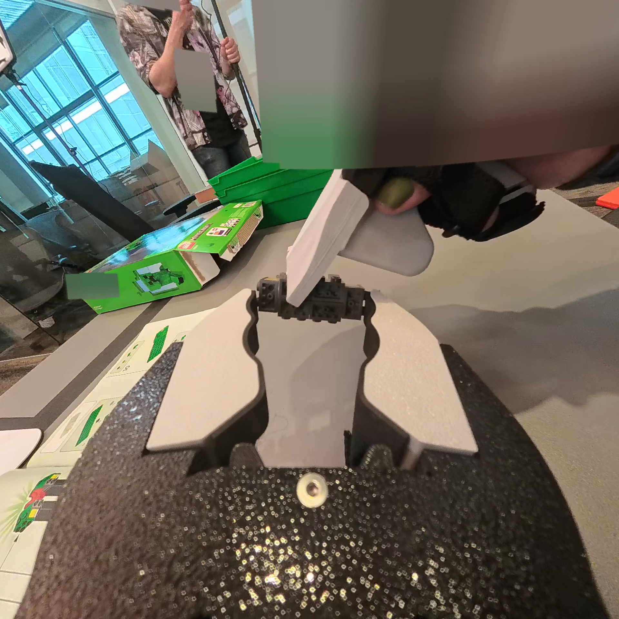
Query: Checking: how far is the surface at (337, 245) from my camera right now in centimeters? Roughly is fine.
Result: 11
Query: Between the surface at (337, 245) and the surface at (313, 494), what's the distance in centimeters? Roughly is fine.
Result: 8
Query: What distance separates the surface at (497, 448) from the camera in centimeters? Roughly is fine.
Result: 6
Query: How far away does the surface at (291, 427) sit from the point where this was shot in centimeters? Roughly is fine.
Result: 19
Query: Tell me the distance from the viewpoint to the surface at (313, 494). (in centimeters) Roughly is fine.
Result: 5
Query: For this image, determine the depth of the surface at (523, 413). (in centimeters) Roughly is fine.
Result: 14
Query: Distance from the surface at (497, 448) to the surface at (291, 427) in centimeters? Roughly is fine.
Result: 15
